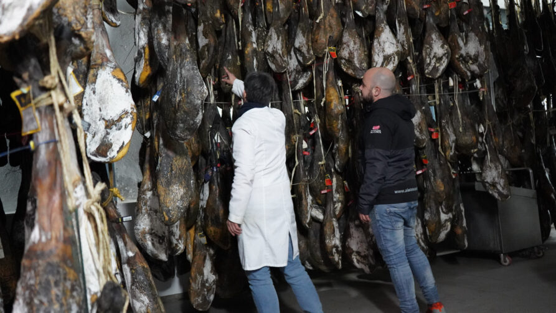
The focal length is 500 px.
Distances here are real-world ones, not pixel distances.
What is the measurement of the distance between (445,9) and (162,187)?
2998mm

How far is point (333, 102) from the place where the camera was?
380cm

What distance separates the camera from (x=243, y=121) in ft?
9.35

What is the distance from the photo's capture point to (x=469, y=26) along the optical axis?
4406 mm

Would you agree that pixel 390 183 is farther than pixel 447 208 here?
No

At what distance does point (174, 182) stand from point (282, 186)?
642 mm

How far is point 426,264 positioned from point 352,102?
1.44 m

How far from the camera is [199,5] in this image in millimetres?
3221

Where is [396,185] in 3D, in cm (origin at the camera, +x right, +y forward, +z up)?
(76, 316, -18)

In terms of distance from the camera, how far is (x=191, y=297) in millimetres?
3455

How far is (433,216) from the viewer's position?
13.9ft

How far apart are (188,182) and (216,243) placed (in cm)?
74

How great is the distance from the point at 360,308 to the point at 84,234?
307cm

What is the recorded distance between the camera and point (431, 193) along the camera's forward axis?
4262 millimetres

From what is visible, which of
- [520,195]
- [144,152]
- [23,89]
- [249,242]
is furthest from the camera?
[520,195]

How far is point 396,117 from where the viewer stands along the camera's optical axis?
10.5 feet

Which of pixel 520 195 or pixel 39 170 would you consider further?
pixel 520 195

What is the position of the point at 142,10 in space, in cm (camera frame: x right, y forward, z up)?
(-76, 278, 82)

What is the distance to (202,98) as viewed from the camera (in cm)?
263

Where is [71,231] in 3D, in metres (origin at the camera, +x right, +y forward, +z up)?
(-0.46, 1.11, -0.17)

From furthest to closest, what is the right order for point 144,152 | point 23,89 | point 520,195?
point 520,195, point 144,152, point 23,89

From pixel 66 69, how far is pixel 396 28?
334 centimetres

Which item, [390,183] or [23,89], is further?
[390,183]
